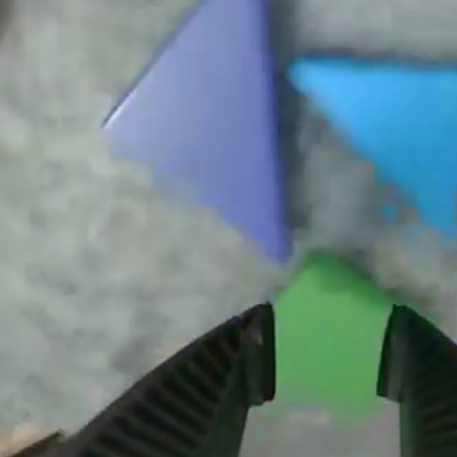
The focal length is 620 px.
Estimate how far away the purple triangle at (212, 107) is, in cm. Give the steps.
Actual span: about 3.3 cm
Edge pixels: (108, 118), (274, 102)
Apparent span = sqrt((274 - 108)^2 + (118 - 102)^2) = 167 px
Distance = focal length * actual span / apparent span = 620 * 3.3 / 167 = 12.3 cm
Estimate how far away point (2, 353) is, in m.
0.16
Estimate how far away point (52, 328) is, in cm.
15.8
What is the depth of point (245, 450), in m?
0.18
